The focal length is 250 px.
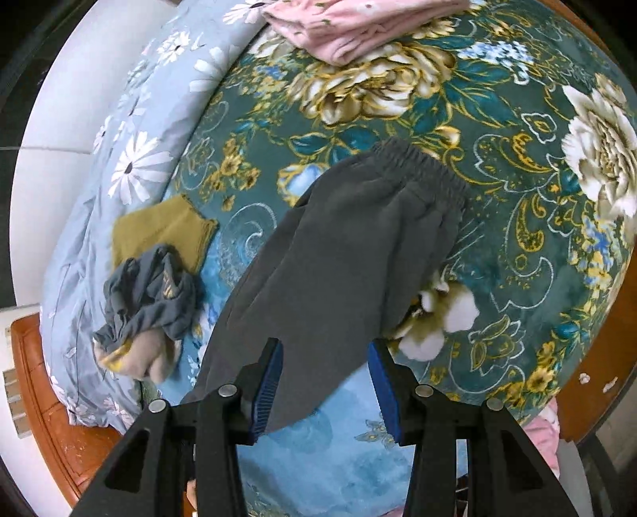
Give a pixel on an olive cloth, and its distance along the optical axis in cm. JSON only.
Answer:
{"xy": [159, 230], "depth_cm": 41.0}

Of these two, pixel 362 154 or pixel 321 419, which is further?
pixel 321 419

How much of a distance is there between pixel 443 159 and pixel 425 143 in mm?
31

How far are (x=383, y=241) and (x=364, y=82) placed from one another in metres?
0.239

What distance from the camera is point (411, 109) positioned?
9.70 inches

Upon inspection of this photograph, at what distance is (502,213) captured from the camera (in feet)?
0.724

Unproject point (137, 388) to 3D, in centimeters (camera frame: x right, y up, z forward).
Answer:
(-66.9, -39.5, 62.7)

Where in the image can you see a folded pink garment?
(358, 24)

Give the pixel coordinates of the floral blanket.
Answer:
(517, 139)

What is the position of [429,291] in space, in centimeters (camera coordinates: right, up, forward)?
(12.4, -1.5, 26.8)

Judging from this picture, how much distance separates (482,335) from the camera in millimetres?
245

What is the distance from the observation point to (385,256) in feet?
0.847

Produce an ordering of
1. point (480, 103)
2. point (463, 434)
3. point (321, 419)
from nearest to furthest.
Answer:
point (463, 434) → point (480, 103) → point (321, 419)

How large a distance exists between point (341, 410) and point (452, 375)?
0.564ft

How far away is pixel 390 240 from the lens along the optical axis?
25.4 cm

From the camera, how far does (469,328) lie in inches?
9.89

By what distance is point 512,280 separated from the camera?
0.736ft

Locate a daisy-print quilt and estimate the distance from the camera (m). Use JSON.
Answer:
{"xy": [131, 158], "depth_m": 0.385}

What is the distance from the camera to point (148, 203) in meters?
0.437

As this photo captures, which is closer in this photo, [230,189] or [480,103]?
[480,103]

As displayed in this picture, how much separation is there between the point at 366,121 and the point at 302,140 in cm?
9.5
